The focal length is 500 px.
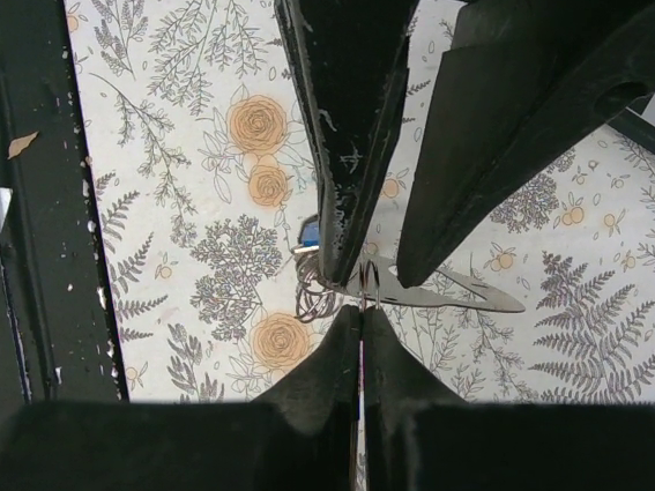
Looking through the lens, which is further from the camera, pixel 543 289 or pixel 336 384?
pixel 543 289

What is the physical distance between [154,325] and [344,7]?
1.028ft

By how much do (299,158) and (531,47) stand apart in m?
0.265

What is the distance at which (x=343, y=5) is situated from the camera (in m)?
0.068

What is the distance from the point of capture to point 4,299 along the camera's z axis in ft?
1.127

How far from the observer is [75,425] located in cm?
3.4

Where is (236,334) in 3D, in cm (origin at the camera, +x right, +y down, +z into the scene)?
(-6.1, 6.1, 34.5)

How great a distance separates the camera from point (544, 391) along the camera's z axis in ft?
1.119

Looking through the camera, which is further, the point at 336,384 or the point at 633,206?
the point at 633,206

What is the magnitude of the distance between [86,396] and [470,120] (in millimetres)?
335

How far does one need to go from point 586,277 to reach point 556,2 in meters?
0.304

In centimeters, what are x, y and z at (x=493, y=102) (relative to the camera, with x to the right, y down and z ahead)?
(3.2, -2.8, 9.5)

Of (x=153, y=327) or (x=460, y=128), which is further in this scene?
(x=153, y=327)

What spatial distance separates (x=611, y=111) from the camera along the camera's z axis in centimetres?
8.5

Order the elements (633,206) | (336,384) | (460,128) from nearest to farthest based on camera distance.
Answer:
(336,384)
(460,128)
(633,206)

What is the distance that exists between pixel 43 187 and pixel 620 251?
0.397 m

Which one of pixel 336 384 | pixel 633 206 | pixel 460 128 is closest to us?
pixel 336 384

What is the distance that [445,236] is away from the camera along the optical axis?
0.120 m

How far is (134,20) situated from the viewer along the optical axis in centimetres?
34.1

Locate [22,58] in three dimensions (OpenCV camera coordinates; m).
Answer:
(-0.199, -0.122, 0.342)

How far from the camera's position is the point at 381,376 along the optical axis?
0.294 feet

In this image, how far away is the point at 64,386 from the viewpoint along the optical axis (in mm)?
347

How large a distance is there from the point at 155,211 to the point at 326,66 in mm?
288
